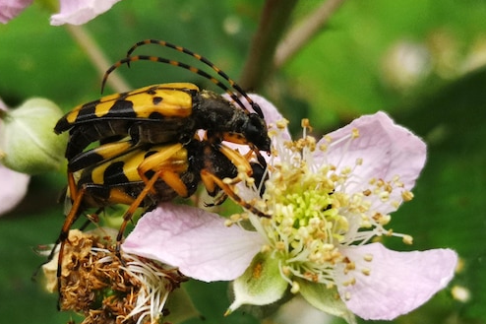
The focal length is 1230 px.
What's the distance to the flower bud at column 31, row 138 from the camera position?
4 inches
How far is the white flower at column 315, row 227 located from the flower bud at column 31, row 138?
1 inch
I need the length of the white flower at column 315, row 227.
1 inch
